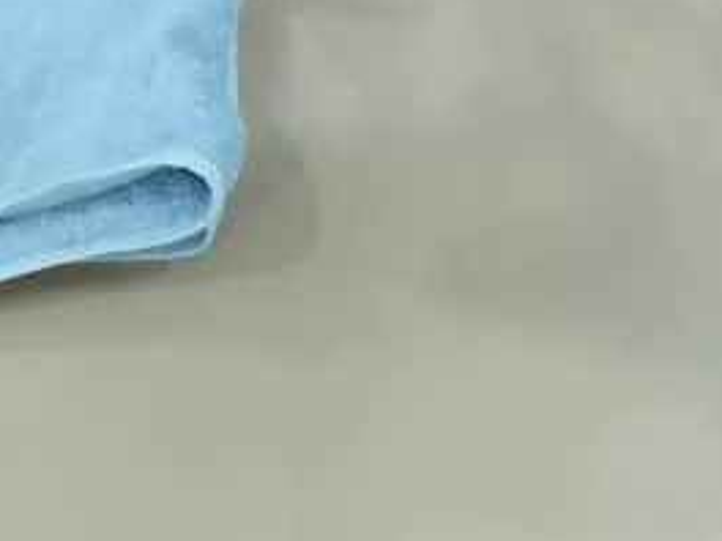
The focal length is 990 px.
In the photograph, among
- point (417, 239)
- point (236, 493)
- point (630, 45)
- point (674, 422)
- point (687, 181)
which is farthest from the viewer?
point (630, 45)

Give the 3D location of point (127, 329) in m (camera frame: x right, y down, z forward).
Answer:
(-0.087, 0.021, 0.360)

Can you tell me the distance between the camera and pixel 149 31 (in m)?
0.423

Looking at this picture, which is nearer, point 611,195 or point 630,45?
point 611,195

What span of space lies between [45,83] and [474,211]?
19.5cm

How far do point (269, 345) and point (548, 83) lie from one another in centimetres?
19.1

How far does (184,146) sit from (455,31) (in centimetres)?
15.4

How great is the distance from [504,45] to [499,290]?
0.140m

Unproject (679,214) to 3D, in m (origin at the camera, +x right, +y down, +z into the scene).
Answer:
(0.141, -0.026, 0.423)

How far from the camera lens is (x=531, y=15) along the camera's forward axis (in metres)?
0.480

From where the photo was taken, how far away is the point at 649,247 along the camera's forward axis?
411 millimetres

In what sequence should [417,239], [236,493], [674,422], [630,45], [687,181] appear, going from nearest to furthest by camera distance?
1. [236,493]
2. [674,422]
3. [417,239]
4. [687,181]
5. [630,45]

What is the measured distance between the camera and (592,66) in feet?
1.527

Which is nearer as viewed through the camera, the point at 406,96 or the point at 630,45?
the point at 406,96

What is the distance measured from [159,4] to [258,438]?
21.1 centimetres

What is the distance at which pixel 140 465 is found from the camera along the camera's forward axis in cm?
33.3

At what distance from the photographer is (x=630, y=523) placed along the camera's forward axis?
343 millimetres

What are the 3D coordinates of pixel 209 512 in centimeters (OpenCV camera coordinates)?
(-5.1, 8.2, 32.7)

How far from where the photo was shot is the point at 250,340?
1.195ft

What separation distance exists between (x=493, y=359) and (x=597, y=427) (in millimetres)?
47

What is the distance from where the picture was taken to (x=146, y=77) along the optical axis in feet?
1.355

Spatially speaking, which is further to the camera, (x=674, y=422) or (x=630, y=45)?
(x=630, y=45)

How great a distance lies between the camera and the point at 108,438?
1.103 feet
